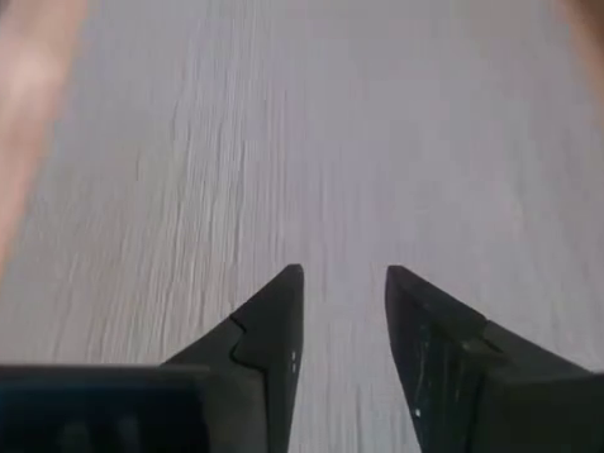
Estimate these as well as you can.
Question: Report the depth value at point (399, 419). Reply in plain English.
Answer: Somewhere near 7.0 inches.

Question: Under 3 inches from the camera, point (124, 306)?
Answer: no

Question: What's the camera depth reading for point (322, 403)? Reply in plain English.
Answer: Somewhere near 7.2 inches.

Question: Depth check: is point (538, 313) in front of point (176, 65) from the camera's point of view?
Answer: yes

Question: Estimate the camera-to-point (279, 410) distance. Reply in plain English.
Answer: Its depth is about 2.9 inches.

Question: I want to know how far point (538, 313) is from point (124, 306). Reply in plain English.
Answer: Looks like 8.0 inches.

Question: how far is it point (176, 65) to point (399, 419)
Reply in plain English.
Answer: 10.2 inches

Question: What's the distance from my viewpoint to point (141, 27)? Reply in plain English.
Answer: Maybe 12.1 inches.

